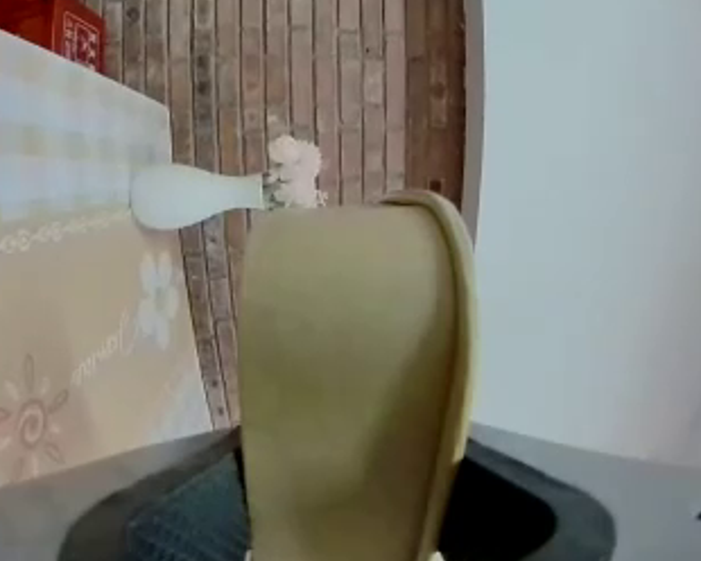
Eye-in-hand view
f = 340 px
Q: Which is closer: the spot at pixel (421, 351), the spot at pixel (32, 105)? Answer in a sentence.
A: Of the spot at pixel (421, 351) and the spot at pixel (32, 105), the camera is closer to the spot at pixel (421, 351).
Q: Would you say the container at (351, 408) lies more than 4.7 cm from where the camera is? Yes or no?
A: Yes
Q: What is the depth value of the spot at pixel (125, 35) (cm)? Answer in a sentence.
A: Judging by eye, the spot at pixel (125, 35) is 62.3 cm from the camera.
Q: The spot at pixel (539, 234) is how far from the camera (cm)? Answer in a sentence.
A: The spot at pixel (539, 234) lies at roughly 83.9 cm from the camera.
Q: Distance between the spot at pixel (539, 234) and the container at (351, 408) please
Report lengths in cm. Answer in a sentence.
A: The distance separating the spot at pixel (539, 234) and the container at (351, 408) is roughly 91.8 cm.
